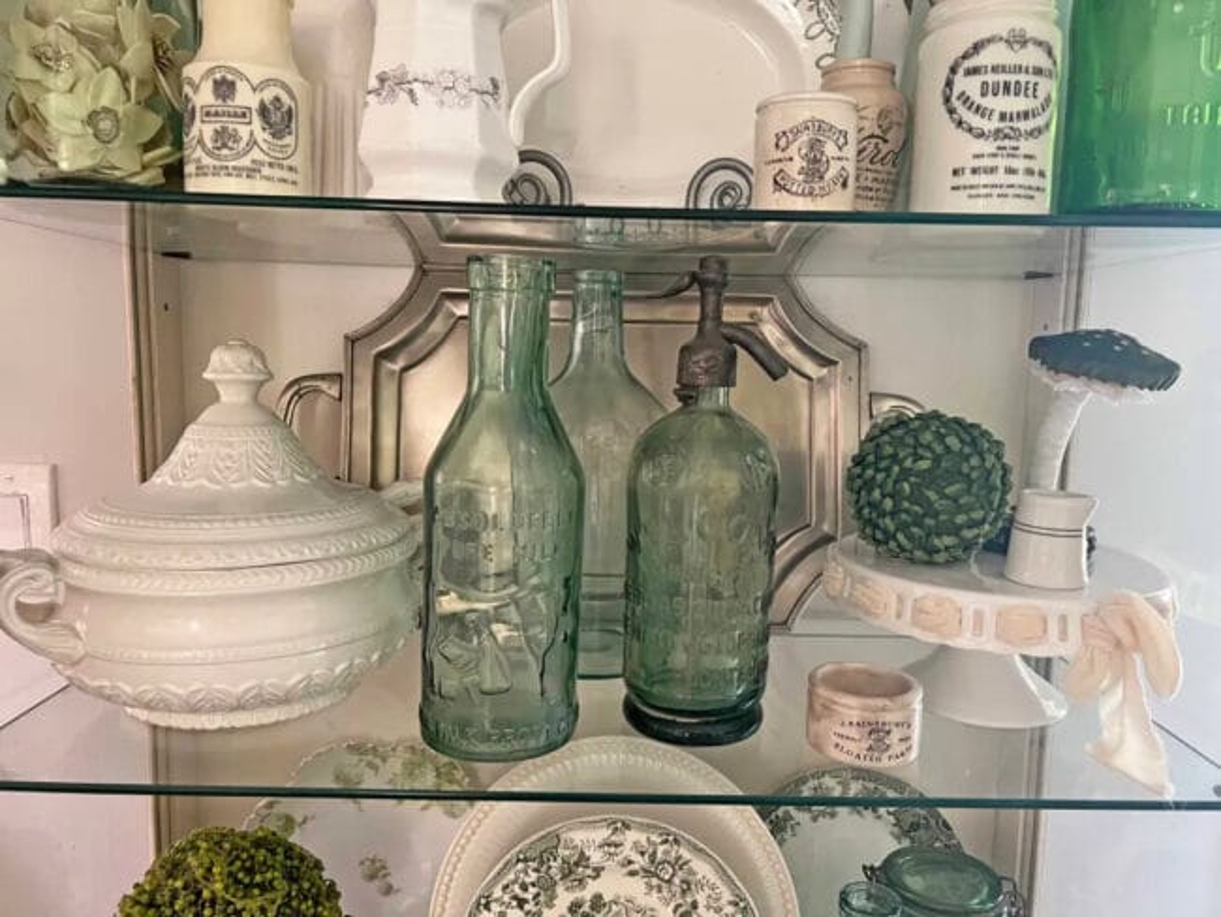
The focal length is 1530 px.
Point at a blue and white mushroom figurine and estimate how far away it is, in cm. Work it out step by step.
Pixel: (1084, 382)
Edges: (1026, 480), (1135, 339)
Apparent span = √((1135 − 1026)² + (480 − 339)²) = 178 px
Physical span ≈ 11.2 cm
Distance from the camera = focal length × physical span / apparent span = 1530 × 11.2 / 178 = 96.3 cm
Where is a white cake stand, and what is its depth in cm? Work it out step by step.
Pixel: (985, 626)
Edges: (823, 589), (1173, 615)
Apparent span = √((1173 − 823)² + (615 − 589)²) = 351 px
Physical span ≈ 21.9 cm
Distance from the camera = focal length × physical span / apparent span = 1530 × 21.9 / 351 = 95.5 cm
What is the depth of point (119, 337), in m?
1.084
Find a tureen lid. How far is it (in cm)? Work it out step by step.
Pixel: (233, 495)
Edges: (57, 532), (399, 510)
Apparent span = √((399 − 57)² + (532 − 510)²) = 343 px
Physical span ≈ 20.5 cm
Distance from the camera = focal length × physical span / apparent span = 1530 × 20.5 / 343 = 91.4 cm
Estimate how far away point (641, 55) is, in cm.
104.9
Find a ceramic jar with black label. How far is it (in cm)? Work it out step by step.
Pixel: (874, 126)
Edges: (863, 59), (887, 209)
Apparent span = √((887 − 863)² + (209 − 59)²) = 152 px
Physical span ≈ 9.6 cm
Distance from the camera = focal length × physical span / apparent span = 1530 × 9.6 / 152 = 96.6 cm
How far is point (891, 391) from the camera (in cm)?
113.3
